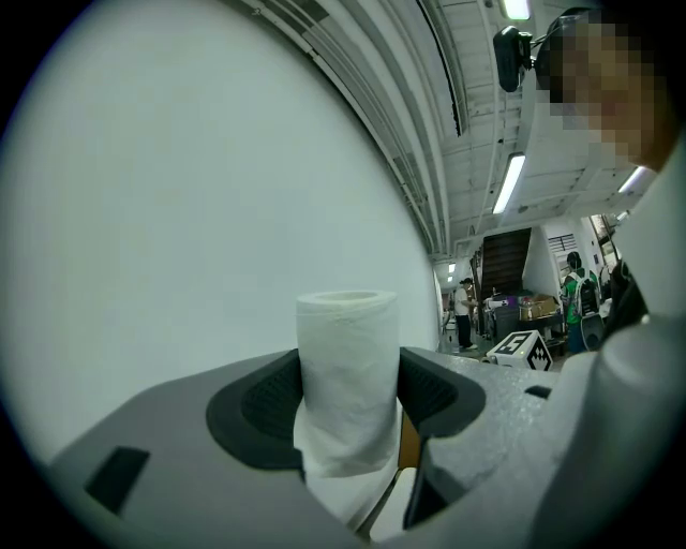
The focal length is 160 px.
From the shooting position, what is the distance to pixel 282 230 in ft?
1.082

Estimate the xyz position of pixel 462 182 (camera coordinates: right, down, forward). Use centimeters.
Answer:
(170.6, -129.8, 185.0)

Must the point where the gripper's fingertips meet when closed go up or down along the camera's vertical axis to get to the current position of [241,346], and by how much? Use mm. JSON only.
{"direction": "down", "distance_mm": 66}

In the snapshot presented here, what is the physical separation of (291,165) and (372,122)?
116.0cm

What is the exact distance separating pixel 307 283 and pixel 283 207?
18.3cm

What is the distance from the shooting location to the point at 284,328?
296 mm

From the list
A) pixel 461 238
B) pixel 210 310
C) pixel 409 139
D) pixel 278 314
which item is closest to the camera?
pixel 210 310

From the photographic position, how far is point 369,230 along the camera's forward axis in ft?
2.463

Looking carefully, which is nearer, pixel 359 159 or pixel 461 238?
pixel 359 159

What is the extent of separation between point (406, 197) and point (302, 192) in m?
2.023

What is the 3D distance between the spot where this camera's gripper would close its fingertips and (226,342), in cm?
21.5

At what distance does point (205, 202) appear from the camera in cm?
19.9

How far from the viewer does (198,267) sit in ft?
0.615

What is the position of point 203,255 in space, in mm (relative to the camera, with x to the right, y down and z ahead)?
(-208, -25, 194)

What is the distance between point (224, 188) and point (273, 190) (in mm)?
113

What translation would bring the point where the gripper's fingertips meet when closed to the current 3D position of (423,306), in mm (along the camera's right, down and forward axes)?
(1011, 376, 1814)

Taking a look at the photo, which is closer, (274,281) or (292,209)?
(274,281)

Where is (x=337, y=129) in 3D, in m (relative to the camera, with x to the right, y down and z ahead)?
(-0.036, -0.735, 0.666)

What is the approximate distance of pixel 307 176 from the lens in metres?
0.424

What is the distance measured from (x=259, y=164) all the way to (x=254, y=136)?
8.3cm

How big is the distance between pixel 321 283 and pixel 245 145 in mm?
369

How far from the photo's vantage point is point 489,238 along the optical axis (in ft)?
10.004

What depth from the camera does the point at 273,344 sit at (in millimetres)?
270

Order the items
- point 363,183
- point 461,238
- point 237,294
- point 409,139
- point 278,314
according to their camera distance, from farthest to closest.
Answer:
point 461,238 → point 409,139 → point 363,183 → point 278,314 → point 237,294

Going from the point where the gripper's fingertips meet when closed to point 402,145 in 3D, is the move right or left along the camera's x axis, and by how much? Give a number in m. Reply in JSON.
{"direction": "right", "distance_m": 0.512}

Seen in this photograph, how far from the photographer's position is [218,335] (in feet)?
0.639

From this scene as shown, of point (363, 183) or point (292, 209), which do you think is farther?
point (363, 183)
